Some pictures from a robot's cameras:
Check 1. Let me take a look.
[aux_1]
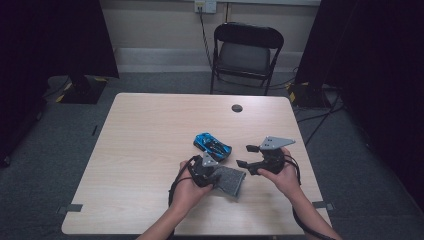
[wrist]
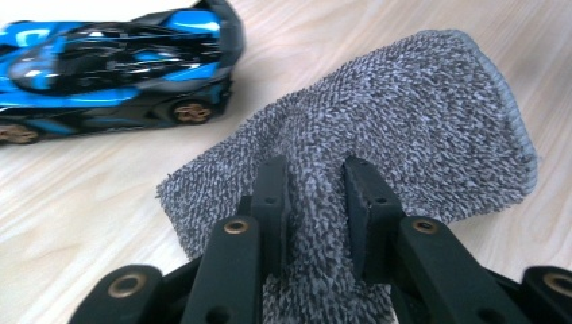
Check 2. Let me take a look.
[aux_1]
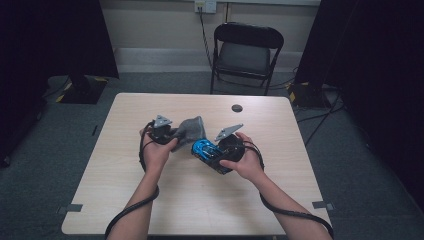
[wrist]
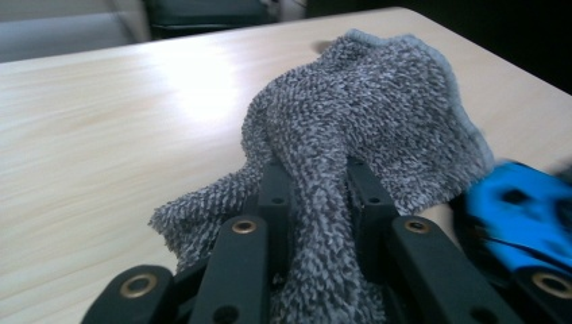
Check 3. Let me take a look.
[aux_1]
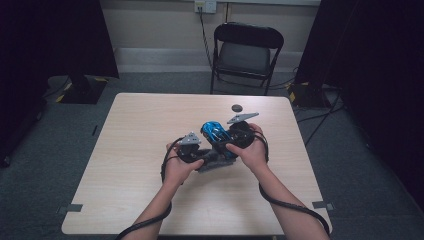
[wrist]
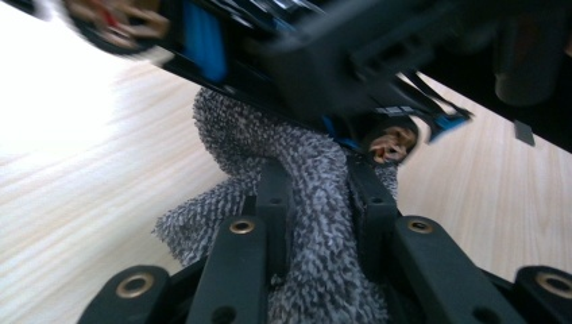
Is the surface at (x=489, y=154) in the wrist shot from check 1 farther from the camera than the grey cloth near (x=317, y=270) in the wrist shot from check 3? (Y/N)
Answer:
Y
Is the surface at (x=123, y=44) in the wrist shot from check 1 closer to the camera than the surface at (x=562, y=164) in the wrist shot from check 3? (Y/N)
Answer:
Y
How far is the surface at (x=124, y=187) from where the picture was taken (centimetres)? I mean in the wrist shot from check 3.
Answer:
about 16.8 centimetres
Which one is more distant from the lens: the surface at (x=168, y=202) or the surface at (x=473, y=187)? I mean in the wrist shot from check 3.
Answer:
the surface at (x=473, y=187)
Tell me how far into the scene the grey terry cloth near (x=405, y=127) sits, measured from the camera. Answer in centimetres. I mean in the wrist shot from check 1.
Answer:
about 9.2 centimetres
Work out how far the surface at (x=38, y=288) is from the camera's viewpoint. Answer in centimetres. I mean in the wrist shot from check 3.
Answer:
about 12.6 centimetres
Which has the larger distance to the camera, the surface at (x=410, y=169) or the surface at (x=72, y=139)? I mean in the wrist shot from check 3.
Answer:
the surface at (x=410, y=169)
